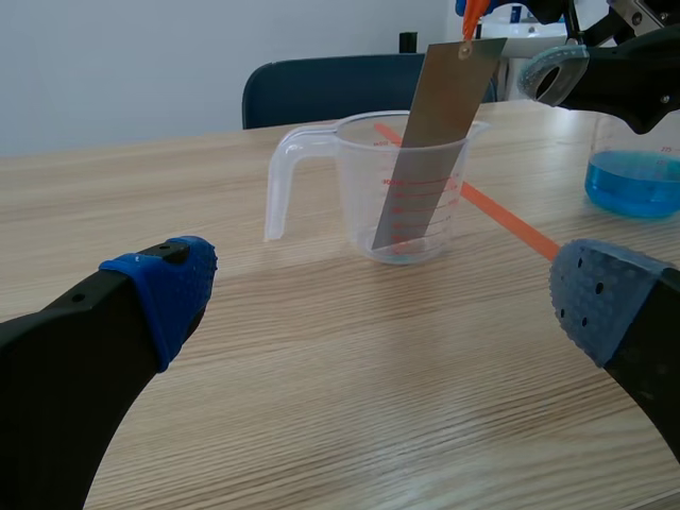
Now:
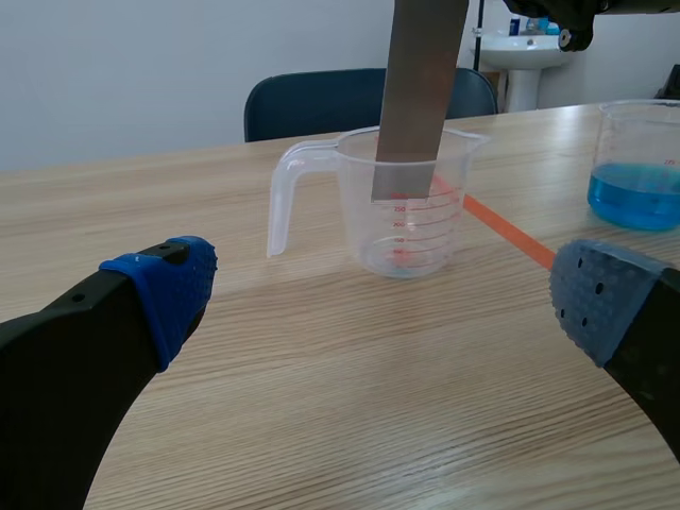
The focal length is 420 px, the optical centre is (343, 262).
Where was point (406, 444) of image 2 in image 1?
[401, 424]
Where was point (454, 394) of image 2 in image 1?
[449, 377]
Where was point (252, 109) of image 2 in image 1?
[250, 96]
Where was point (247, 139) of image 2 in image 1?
[244, 126]
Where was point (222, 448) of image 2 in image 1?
[220, 428]
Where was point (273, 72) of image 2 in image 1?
[272, 59]
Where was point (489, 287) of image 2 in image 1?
[485, 273]
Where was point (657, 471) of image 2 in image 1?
[645, 449]
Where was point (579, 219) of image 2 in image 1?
[576, 206]
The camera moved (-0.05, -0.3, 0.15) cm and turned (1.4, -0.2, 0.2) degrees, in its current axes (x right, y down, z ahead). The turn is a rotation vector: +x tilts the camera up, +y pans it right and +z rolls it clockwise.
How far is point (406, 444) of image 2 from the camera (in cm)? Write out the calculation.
Same point in image 1: (401, 424)
Lens distortion: small
Corrected for the turn = (401, 424) rotated by (-1.4, 0.2, -0.2) degrees = (404, 436)
Shift in y = 436 - 444 = -8 px, too small to triangulate
Depth ≈ 17.8 cm
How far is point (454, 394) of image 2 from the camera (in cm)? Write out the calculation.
Same point in image 1: (449, 377)
Lens distortion: small
Corrected for the turn = (449, 377) rotated by (-1.4, 0.2, -0.2) degrees = (452, 388)
Shift in y = 388 - 394 = -6 px, too small to triangulate
Depth ≈ 20.0 cm
